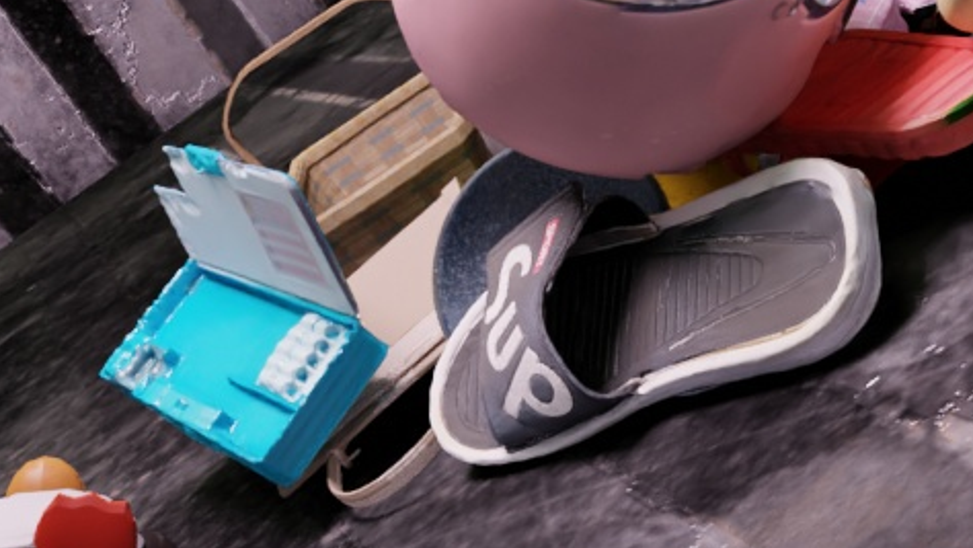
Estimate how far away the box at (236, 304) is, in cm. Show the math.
Edges: (165, 148), (287, 491)
Actual size across the view ≈ 20.5 cm
Apparent size = sqrt((287 - 165)^2 + (491 - 148)^2) = 364 px
Focal length ≈ 1880 px
Distance from the camera = focal length * actual size / apparent size = 1880 * 20.5 / 364 = 105.9 cm
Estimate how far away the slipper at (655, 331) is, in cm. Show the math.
Edges: (434, 371), (877, 214)
Actual size across the view ≈ 21.3 cm
Apparent size = sqrt((877 - 434)^2 + (371 - 214)^2) = 470 px
Distance from the camera = focal length * actual size / apparent size = 1880 * 21.3 / 470 = 85.2 cm
